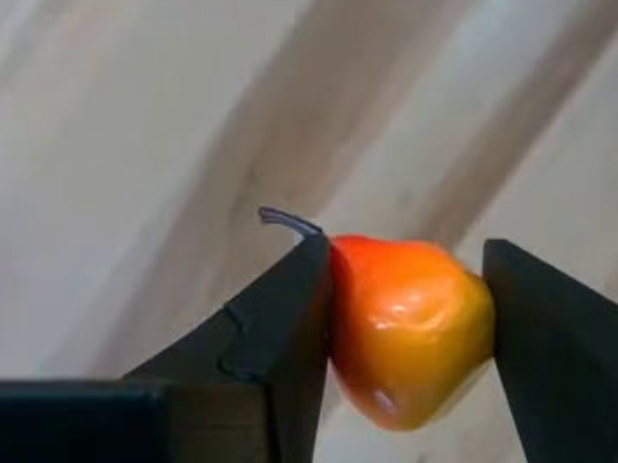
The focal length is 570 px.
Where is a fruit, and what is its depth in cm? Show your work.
Pixel: (414, 307)
Endpoints: (411, 242), (414, 429)
Apparent span = √((414 − 411)² + (429 − 242)²) = 187 px
Real span ≈ 3.1 cm
Distance from the camera = focal length × real span ÷ apparent span = 570 × 3.1 ÷ 187 = 9.4 cm
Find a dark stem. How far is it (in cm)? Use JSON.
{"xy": [273, 215], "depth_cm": 19.1}
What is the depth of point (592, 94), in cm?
19.2
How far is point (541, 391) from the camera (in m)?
0.079
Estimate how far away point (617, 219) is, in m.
0.195
